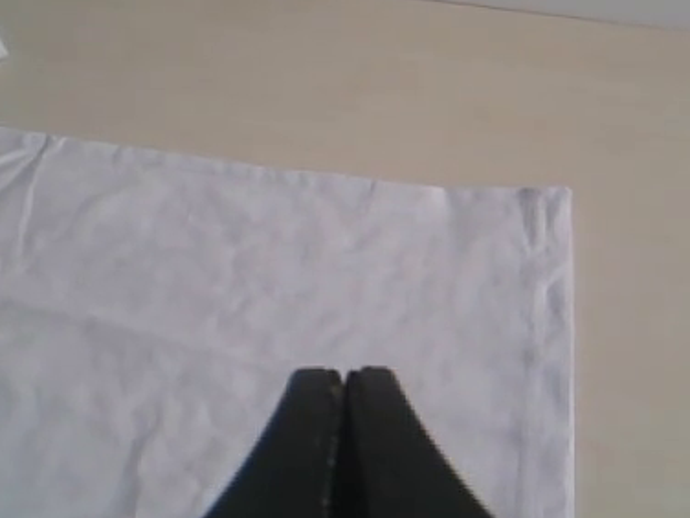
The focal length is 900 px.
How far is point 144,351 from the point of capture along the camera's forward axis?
0.424 m

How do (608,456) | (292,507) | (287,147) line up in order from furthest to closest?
(287,147)
(608,456)
(292,507)

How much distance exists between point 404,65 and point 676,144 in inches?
6.27

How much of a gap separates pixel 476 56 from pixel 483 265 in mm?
153

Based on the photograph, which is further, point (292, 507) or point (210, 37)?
point (210, 37)

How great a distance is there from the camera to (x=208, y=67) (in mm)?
538

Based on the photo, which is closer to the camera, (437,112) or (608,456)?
(608,456)

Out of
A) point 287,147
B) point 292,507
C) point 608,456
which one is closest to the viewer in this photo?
point 292,507

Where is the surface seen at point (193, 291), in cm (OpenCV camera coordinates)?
(-7.4, 1.5, 44.3)

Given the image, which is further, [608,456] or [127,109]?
[127,109]

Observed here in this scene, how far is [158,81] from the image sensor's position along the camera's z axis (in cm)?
53.2

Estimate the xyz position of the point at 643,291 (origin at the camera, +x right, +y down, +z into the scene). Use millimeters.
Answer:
(143, 15, 438)

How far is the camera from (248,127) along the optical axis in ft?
1.666

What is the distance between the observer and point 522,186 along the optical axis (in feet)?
1.565

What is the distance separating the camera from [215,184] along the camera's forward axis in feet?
1.585

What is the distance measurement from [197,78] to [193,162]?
6.9 centimetres

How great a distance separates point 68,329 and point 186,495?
0.102 metres

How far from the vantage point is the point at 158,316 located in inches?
17.12

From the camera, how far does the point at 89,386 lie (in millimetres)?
415

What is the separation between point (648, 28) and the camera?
0.543 meters

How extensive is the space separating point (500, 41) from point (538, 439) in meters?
0.256

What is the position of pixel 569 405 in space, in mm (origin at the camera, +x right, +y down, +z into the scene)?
(98, 63, 405)

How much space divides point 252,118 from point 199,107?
0.033 metres
